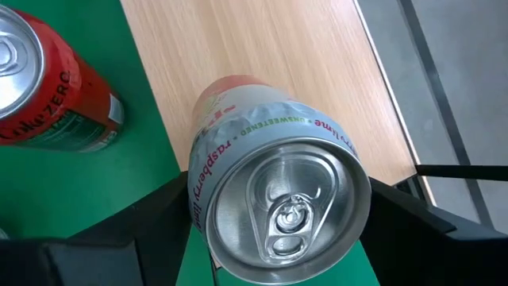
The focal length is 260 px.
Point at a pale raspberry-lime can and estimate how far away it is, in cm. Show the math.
Location: (277, 191)
Edges: (188, 180), (368, 180)
Apparent span = 368 - 188 = 180 px
Real span ≈ 5.8 cm
Depth = focal length × real span / apparent span = 260 × 5.8 / 180 = 8.4 cm
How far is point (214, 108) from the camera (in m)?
0.106
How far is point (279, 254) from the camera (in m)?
0.087
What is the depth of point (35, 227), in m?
0.205
